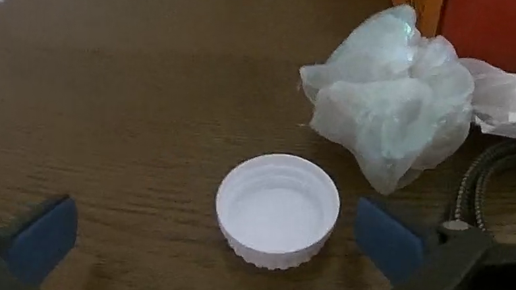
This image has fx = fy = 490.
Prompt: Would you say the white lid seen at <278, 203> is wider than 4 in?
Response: no

